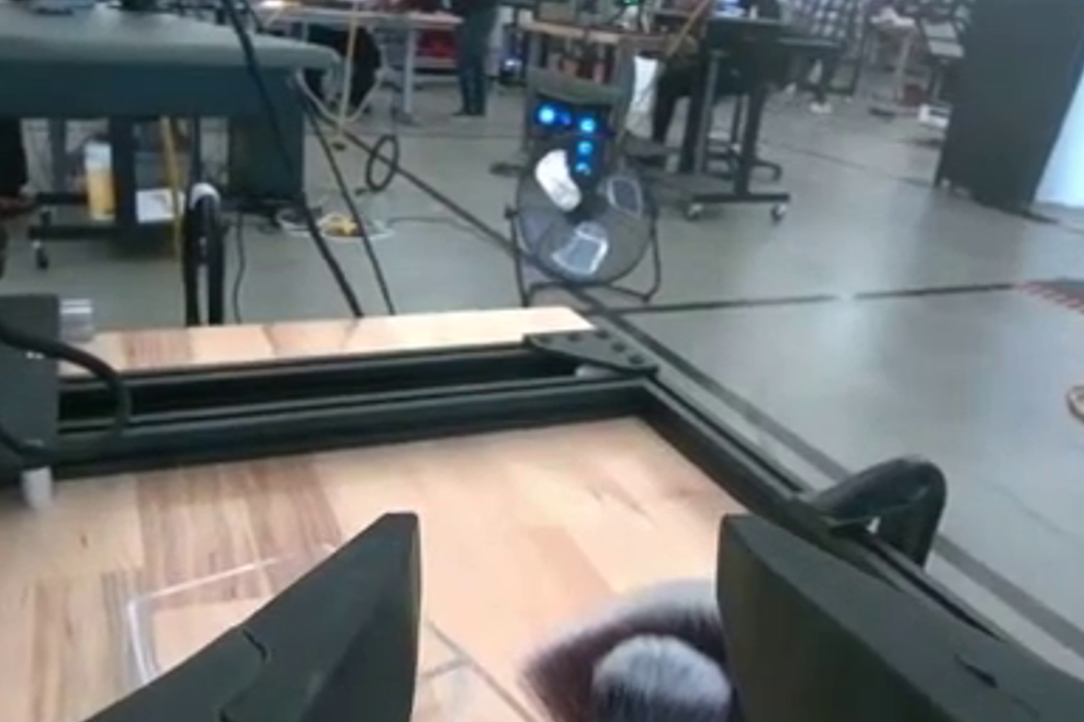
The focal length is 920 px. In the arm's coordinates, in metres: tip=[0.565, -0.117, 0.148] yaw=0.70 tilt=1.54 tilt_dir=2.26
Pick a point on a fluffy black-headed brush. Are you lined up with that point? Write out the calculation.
Fluffy black-headed brush: at (636, 695)
Spot straight below the gripper: below the image
Gap right in the image ≈ 0.018 m
Gap up in the image ≈ 0.020 m
Image right, in the arm's axes = (cos(yaw), sin(yaw)) = (cos(0.70), sin(0.70)) = (0.765, 0.644)
Image up, in the arm's axes = (-sin(yaw), cos(yaw)) = (-0.644, 0.765)
Move = gap right · image right + gap up · image up = 0.018 · (0.765, 0.644) + 0.020 · (-0.644, 0.765) = (0.001, 0.027) m
New position = tip + move = (0.565, -0.117) + (0.001, 0.027) = (0.566, -0.090) m
Length of the move = √(0.001² + 0.027²) = 0.027 m
Lined up (within 0.02 m)? 0.027 ≥ 0.02, so no
